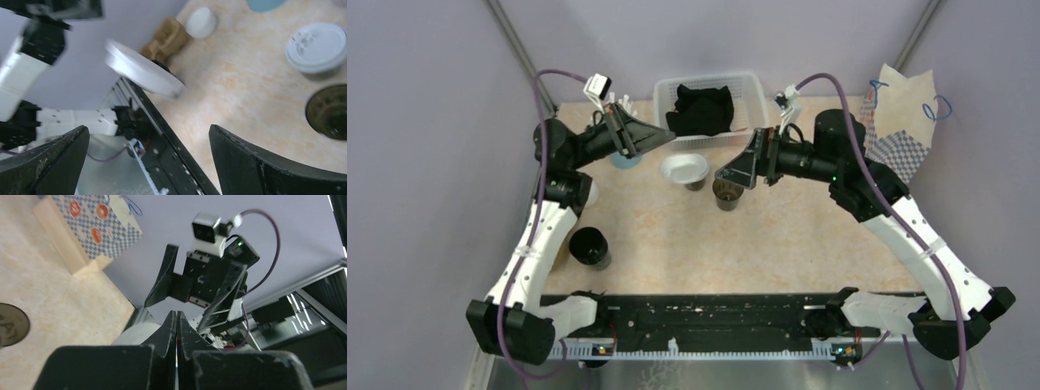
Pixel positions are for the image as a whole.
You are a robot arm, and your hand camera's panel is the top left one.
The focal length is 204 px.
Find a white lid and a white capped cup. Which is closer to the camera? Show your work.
White lid: at (319, 47), depth ≈ 33.6 cm
White capped cup: at (201, 23), depth ≈ 60.2 cm
Comparison: 33.6 < 60.2
Closer to the camera: white lid
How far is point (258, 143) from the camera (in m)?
0.448
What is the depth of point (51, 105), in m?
0.810
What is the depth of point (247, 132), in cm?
47.1
